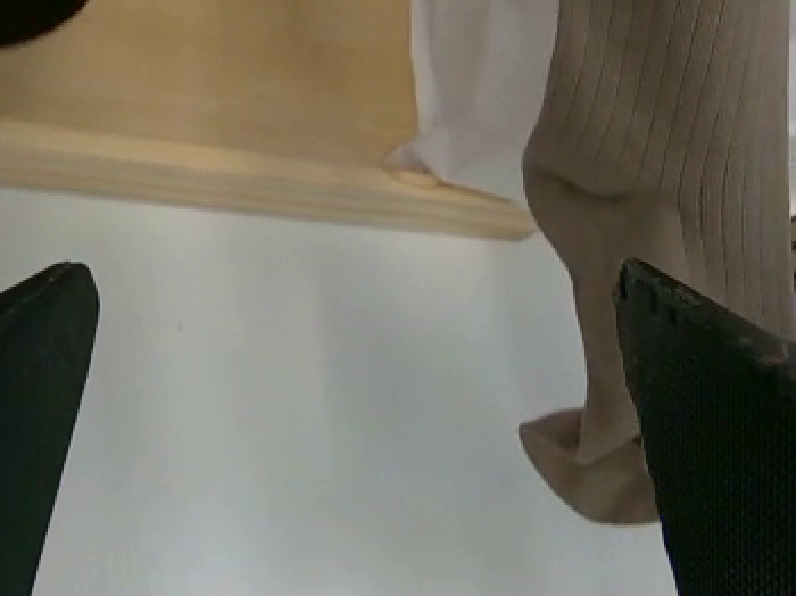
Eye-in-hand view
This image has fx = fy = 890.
**Question:** How far in the gripper's pointing direction does the tan sock at (669,101) lie beyond the fingertips? Report lengths in centimeters. No need to be exact. Answer in JSON.
**Answer:** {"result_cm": 10}

**Question:** Estimate how far the tan sock at (669,101) sits to the left or right of the gripper tips. Report lengths in centimeters. No need to be exact. Answer in JSON. Positive means right.
**Answer:** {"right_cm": 9}

